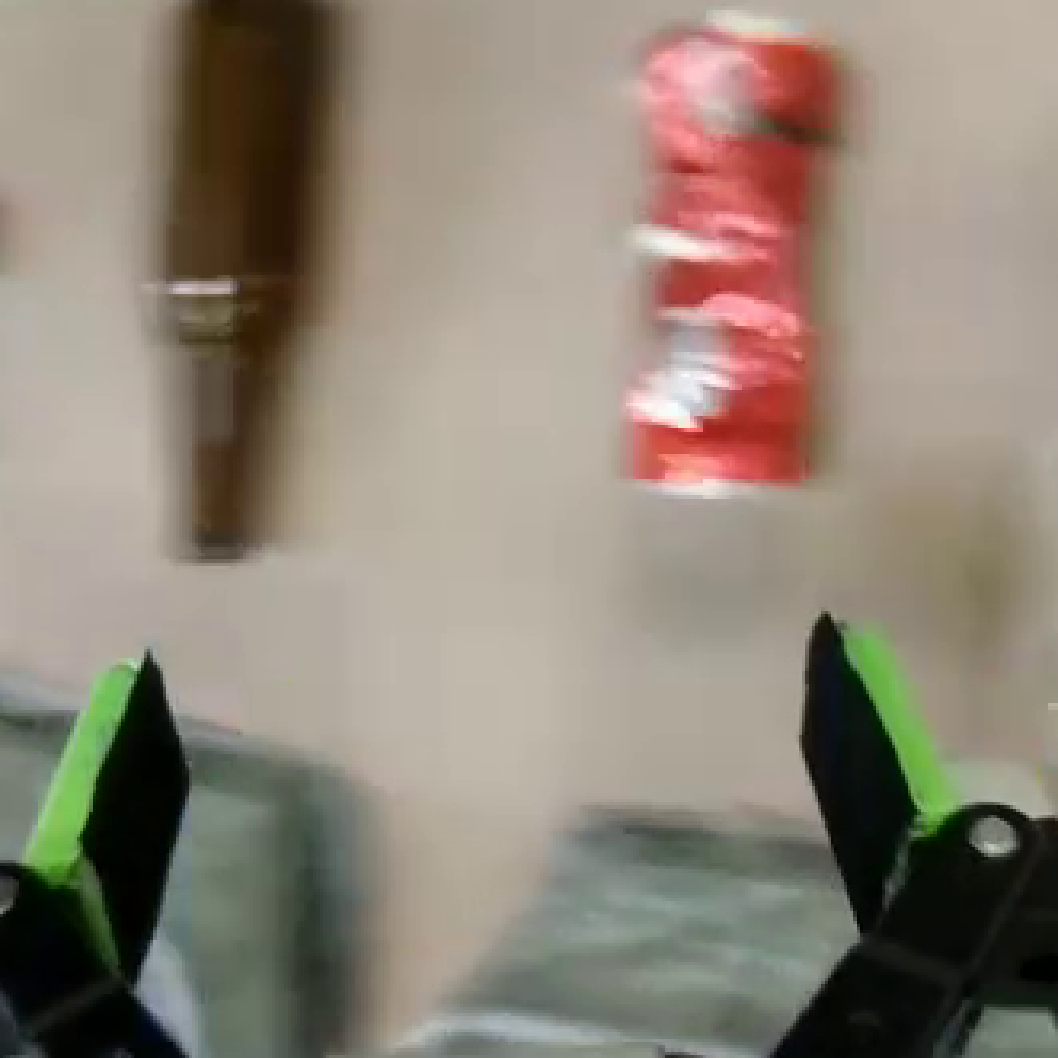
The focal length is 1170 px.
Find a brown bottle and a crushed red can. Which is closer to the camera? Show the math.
Brown bottle: pixel (260, 39), depth ~ 37.7 cm
Crushed red can: pixel (736, 87), depth ~ 29.7 cm
Compare the depths: 29.7 < 37.7
Closer: crushed red can
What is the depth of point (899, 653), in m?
0.32
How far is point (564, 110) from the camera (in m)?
0.37
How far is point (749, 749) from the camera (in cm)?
34.2
